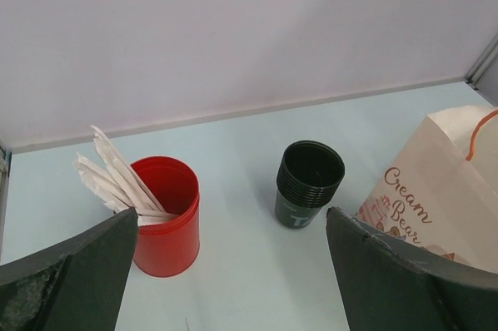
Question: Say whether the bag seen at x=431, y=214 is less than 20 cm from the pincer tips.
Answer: no

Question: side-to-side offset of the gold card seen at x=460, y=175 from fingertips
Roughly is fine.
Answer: No gold card in view, so I can't say.

